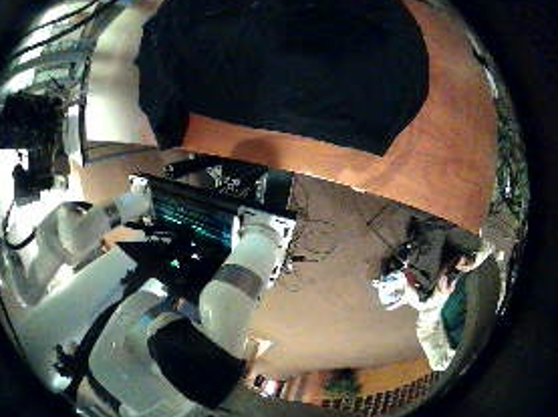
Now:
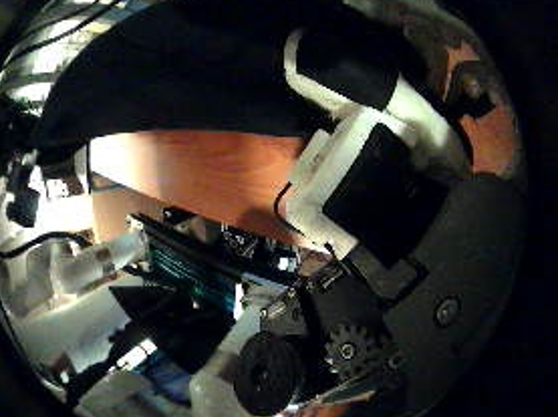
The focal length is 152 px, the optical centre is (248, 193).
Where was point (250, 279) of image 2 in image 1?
[246, 210]
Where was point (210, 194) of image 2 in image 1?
[217, 135]
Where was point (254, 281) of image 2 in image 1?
[250, 211]
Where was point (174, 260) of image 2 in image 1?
[176, 208]
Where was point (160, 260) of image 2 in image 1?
[162, 211]
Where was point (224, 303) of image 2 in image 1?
[222, 238]
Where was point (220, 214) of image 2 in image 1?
[224, 149]
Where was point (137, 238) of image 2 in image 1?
[141, 193]
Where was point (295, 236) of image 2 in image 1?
[279, 160]
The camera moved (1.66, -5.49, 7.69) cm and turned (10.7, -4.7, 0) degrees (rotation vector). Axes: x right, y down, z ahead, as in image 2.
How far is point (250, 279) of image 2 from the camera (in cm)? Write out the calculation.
In image 1: (246, 210)
Lens distortion: too large to triangulate
Depth by eye ≈ 25.5 cm
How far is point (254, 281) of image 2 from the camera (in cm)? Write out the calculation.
In image 1: (250, 211)
Lens distortion: too large to triangulate
Depth by eye ≈ 25.2 cm
